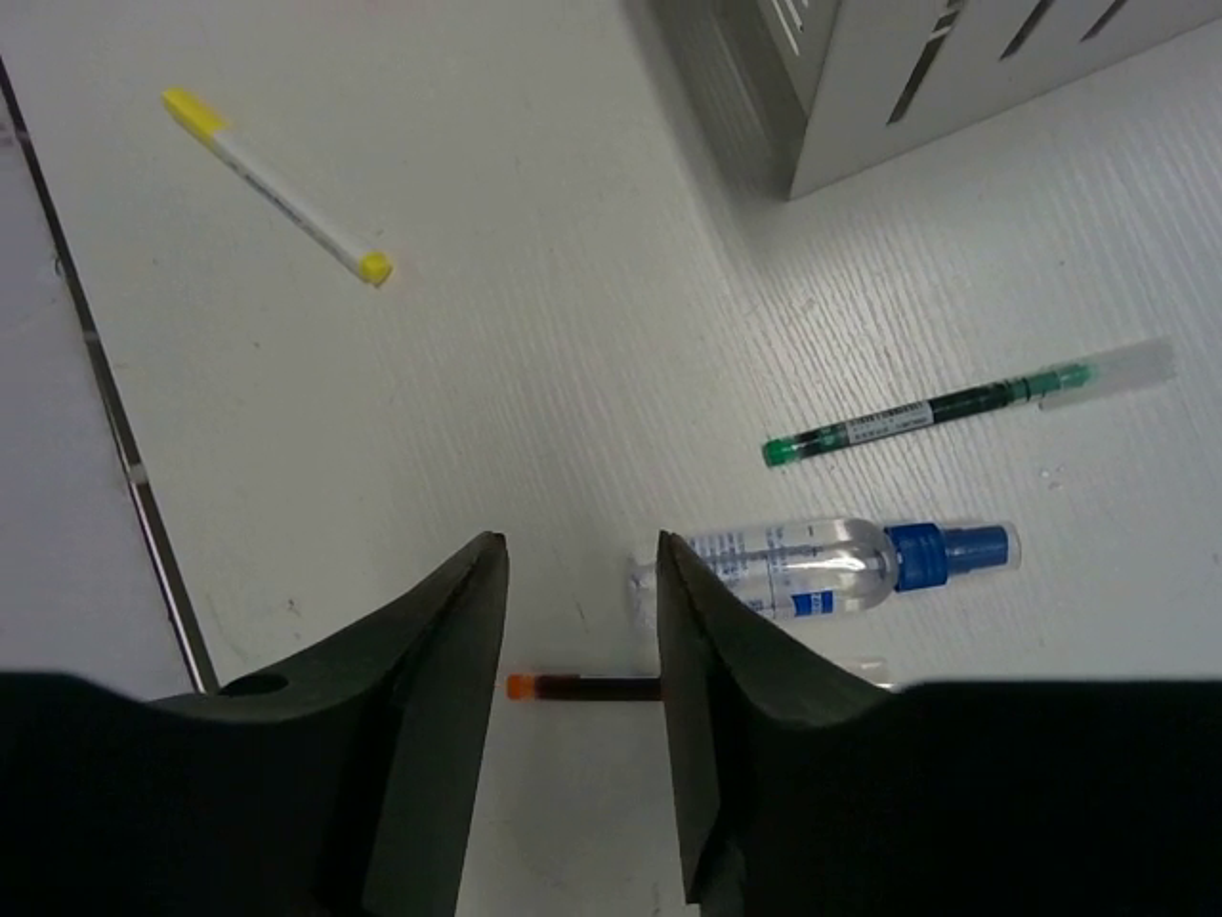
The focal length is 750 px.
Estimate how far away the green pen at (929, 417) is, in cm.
25.4
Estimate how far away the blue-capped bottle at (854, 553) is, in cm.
25.3
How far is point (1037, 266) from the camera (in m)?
0.265
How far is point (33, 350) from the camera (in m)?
0.324
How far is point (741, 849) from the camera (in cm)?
6.4
